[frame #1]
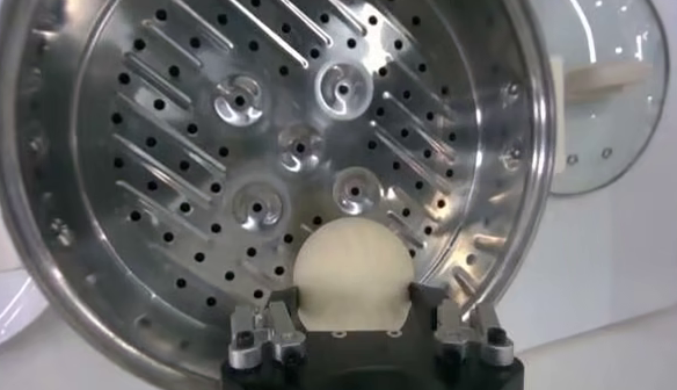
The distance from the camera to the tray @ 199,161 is 25.7 cm.
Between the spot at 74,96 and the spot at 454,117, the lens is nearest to the spot at 74,96.
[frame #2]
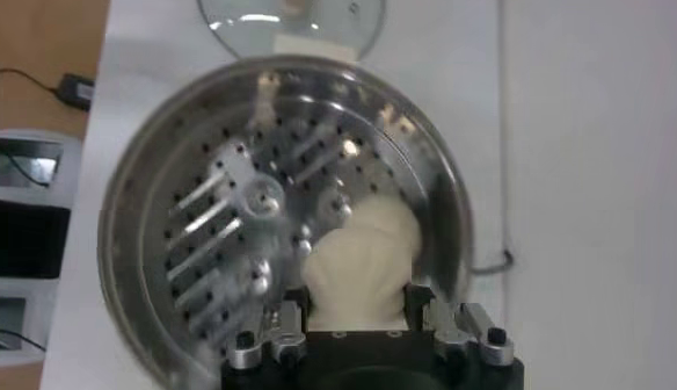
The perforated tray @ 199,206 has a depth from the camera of 36.0 cm.
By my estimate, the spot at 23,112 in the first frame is 18.1 cm from the camera.
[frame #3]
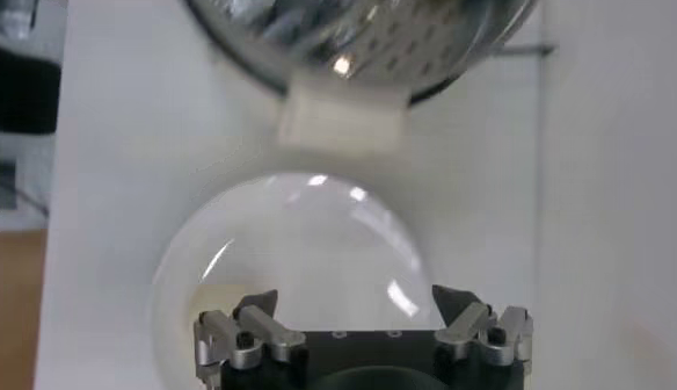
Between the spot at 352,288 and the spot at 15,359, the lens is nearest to the spot at 352,288.
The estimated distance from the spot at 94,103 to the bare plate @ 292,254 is 27.4 cm.
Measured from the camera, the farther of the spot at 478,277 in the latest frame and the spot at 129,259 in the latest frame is the spot at 478,277 in the latest frame.
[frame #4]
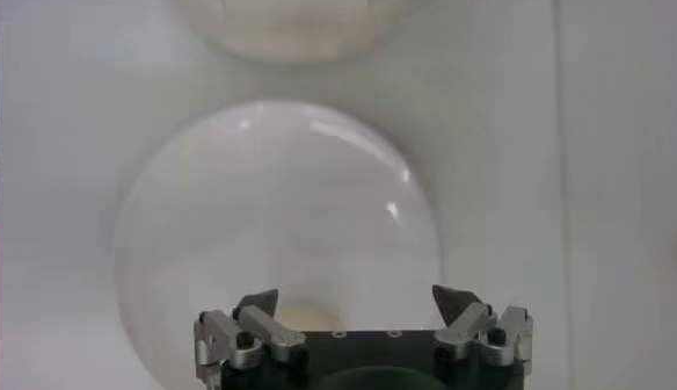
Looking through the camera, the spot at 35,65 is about 37.2 cm away.
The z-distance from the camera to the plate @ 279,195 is 39.0 cm.
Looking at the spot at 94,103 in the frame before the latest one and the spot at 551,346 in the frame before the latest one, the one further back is the spot at 551,346 in the frame before the latest one.
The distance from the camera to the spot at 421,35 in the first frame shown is 28.0 cm.
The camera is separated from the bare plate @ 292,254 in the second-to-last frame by 44.3 cm.
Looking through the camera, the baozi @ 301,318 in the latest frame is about 38.5 cm away.
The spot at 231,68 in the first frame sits 25.3 cm from the camera.
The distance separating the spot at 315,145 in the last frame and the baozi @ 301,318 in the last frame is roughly 17.6 cm.
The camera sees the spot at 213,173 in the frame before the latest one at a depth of 43.7 cm.
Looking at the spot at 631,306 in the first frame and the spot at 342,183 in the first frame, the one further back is the spot at 631,306 in the first frame.
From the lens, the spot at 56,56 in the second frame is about 122.5 cm away.
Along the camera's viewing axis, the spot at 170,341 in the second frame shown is 32.1 cm out.
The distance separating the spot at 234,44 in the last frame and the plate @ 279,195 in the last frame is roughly 16.2 cm.
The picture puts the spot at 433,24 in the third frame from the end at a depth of 61.0 cm.
